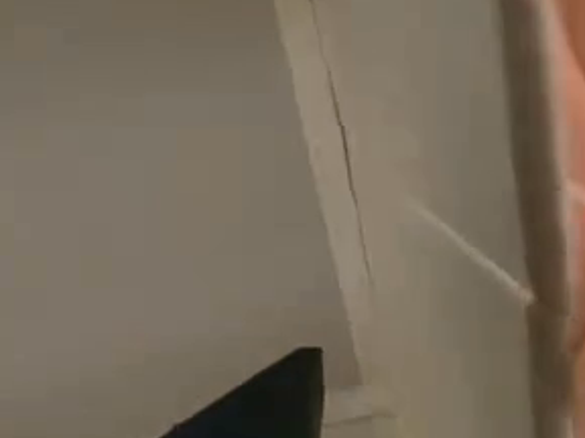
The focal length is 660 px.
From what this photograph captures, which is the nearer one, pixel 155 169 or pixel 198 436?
pixel 198 436

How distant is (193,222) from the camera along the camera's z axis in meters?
0.292

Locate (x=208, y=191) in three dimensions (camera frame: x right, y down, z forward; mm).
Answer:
(-34, -11, 289)

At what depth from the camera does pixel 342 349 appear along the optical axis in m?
0.314

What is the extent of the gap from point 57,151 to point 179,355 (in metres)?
0.102

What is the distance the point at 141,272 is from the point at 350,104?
0.118m

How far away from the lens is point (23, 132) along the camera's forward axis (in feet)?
0.914

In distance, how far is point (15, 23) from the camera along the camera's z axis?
0.878 ft

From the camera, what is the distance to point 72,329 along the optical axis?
0.302 metres

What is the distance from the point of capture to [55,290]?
0.297 m

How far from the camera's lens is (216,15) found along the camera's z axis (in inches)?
10.62

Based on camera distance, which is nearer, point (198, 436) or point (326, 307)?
point (198, 436)

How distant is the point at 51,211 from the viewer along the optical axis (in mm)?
288

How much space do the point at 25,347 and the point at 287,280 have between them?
4.56 inches

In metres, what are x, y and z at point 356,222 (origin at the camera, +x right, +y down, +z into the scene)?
(0.030, 0.002, 0.295)

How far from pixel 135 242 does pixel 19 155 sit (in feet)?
0.179

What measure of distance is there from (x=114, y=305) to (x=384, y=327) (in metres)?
0.119

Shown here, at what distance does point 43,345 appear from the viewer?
30.3 cm

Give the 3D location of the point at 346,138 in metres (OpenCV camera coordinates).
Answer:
(0.024, -0.034, 0.279)

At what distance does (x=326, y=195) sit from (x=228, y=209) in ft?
0.139

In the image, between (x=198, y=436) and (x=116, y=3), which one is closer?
(x=198, y=436)
